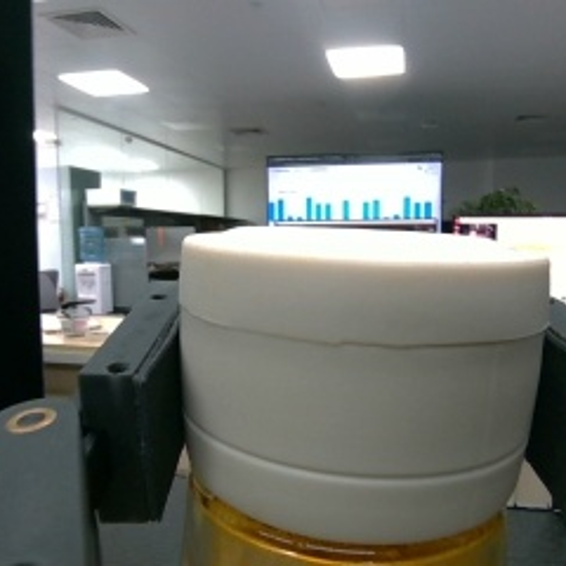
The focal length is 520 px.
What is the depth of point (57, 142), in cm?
486.6
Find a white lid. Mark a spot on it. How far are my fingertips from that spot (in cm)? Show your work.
Where the fingertips would meet: pixel (337, 314), depth: about 11.2 cm
White lid: pixel (364, 364), depth: about 6.3 cm
Forward = object depth - fingertip depth = 6.3 - 11.2 = -4.9 cm
Right of the fingertips: about -0.1 cm
Down from the fingertips: about 0.3 cm
Distance = sqrt(forward^2 + right^2 + down^2) = sqrt((-4.9)^2 + (-0.1)^2 + 0.3^2) = 4.9 cm
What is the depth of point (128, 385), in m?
0.070
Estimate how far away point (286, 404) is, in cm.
6.6
